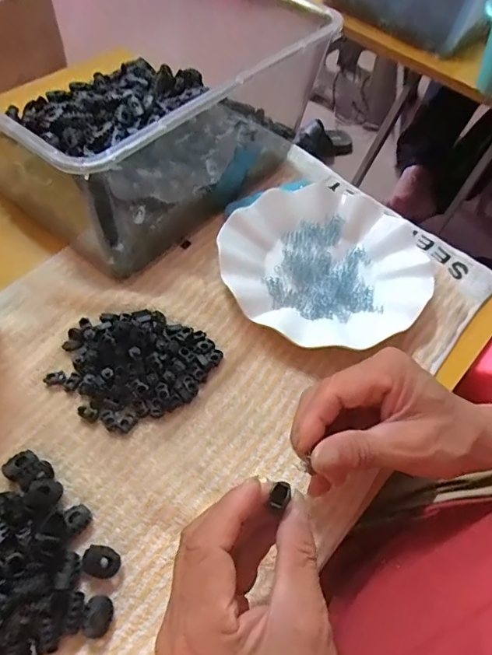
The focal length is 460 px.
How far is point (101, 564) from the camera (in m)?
0.283
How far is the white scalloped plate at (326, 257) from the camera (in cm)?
41.9
